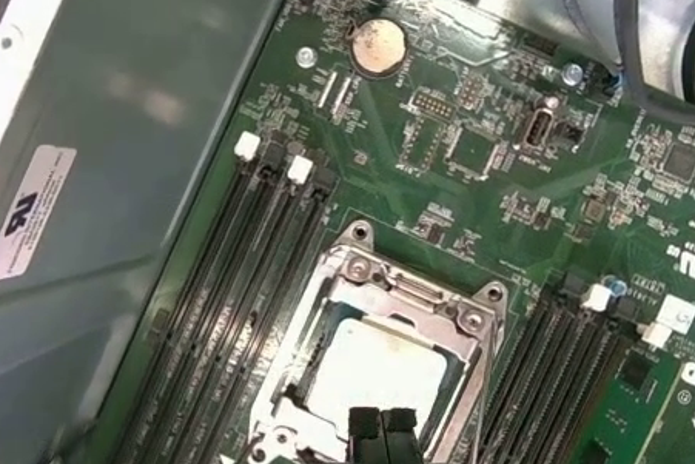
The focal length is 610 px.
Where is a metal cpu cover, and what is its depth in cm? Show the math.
Pixel: (382, 338)
Opposite edges: (287, 334), (470, 413)
Span in pixels = √((470 - 287)² + (413 - 334)²) = 199 px
Real span ≈ 7.5 cm
Distance = focal length × real span / span in pixels = 610 × 7.5 / 199 = 23.0 cm
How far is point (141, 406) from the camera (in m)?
0.234
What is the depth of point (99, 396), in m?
0.234
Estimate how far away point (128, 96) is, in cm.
14.6
